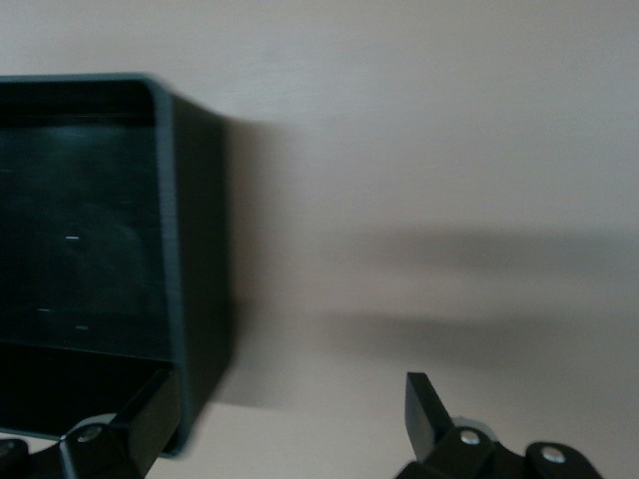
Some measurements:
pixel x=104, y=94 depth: 0.252 m
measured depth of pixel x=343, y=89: 0.289 m
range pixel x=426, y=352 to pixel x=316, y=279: 0.107 m
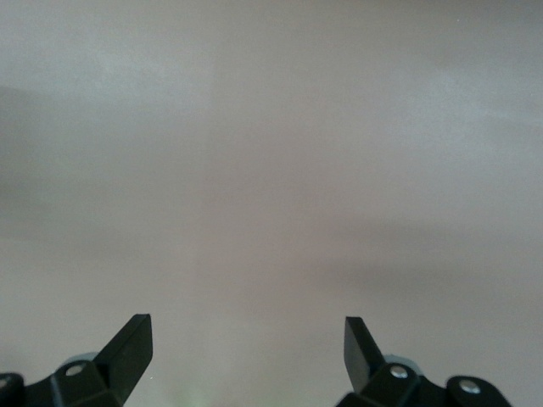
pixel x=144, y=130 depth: 0.531 m
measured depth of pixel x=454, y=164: 0.545 m
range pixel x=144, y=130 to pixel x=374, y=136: 0.374 m
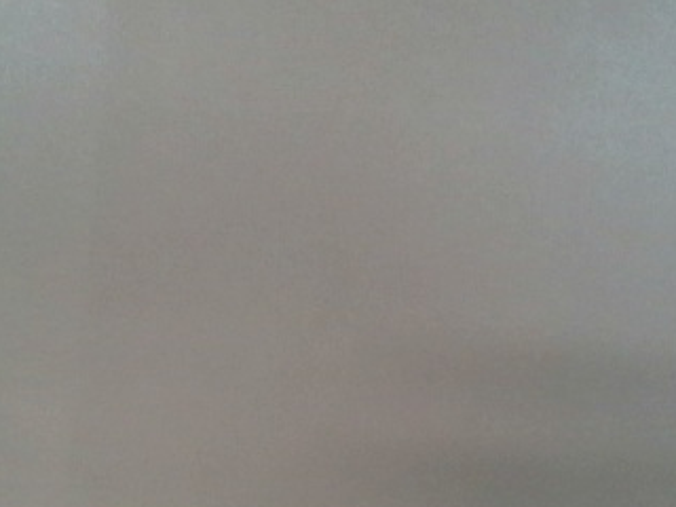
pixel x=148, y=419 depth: 0.555 m
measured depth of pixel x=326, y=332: 0.559 m
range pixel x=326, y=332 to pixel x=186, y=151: 0.154 m
